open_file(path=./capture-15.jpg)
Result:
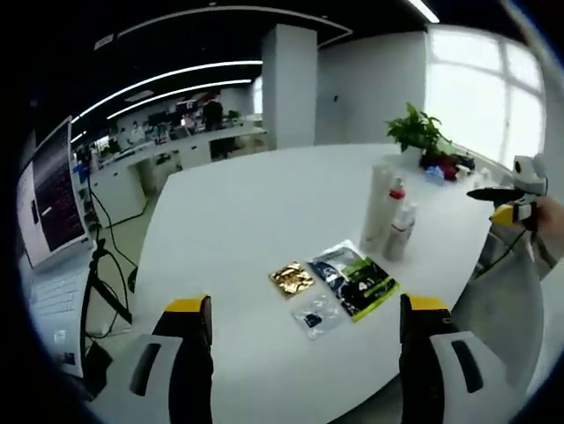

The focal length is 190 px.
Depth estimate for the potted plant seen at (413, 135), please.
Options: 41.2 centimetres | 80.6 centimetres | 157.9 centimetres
80.6 centimetres
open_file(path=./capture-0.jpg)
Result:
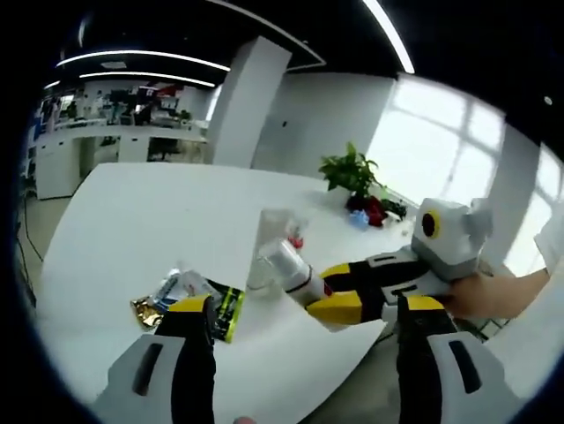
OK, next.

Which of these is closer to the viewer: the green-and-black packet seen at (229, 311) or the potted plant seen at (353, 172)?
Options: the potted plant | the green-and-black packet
the green-and-black packet
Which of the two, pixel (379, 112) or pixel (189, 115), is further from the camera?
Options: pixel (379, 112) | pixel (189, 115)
pixel (189, 115)
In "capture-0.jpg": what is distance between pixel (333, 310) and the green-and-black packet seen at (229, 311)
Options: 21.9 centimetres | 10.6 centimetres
21.9 centimetres
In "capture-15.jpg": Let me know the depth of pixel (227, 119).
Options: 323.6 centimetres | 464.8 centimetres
323.6 centimetres
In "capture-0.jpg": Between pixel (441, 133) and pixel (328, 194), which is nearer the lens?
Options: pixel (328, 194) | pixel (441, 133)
pixel (328, 194)
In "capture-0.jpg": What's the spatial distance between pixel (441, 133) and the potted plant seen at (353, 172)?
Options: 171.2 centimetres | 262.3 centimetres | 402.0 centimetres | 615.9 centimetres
171.2 centimetres
